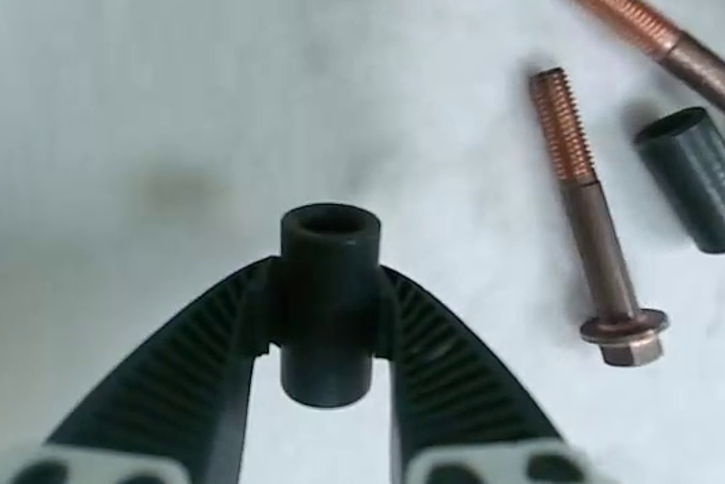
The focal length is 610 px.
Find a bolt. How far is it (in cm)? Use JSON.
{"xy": [588, 208], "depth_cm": 15.4}
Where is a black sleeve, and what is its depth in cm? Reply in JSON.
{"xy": [330, 317], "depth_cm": 12.0}
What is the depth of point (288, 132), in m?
0.149
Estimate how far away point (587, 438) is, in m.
0.164
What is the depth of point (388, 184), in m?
0.154
